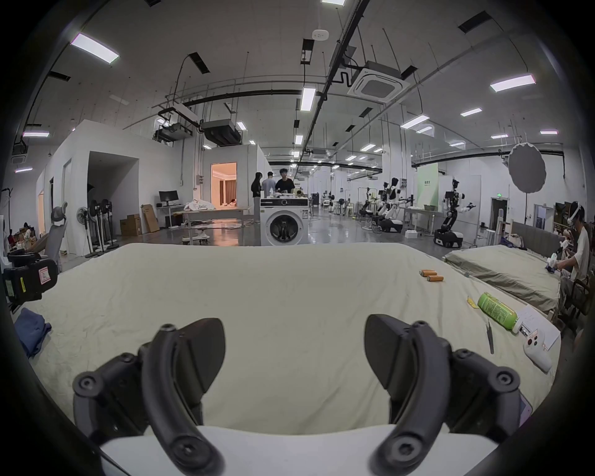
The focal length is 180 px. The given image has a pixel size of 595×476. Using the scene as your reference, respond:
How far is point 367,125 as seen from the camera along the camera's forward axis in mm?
6708

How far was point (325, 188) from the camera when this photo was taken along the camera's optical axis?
7787 millimetres

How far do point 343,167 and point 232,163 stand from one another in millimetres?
4937

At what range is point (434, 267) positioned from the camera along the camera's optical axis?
645mm

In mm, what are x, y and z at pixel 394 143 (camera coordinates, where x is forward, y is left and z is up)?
(5856, -3947, 3892)

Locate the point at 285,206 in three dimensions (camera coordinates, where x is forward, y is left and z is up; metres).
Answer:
(2.088, 0.150, 0.381)

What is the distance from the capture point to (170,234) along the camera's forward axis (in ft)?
13.574

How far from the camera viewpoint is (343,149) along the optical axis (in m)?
7.859

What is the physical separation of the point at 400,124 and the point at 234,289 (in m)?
8.515

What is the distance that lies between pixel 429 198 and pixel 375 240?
101.87 inches

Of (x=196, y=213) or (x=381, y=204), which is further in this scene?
(x=381, y=204)

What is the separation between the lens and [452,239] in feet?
9.400

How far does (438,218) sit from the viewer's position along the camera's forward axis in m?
3.995

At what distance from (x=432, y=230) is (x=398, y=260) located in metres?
4.892

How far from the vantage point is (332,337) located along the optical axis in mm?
324

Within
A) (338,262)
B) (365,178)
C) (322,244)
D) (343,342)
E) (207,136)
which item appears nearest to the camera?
(343,342)

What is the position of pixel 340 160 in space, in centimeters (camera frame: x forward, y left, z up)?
(796.0, -211.0, 380.8)

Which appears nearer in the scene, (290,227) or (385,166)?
(290,227)

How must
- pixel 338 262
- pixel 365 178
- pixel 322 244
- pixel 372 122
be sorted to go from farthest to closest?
pixel 365 178 > pixel 372 122 > pixel 322 244 > pixel 338 262

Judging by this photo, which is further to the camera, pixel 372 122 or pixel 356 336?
pixel 372 122

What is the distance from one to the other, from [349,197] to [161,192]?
24.815 ft

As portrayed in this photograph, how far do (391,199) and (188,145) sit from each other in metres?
7.414

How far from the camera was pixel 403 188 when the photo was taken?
243.28 inches
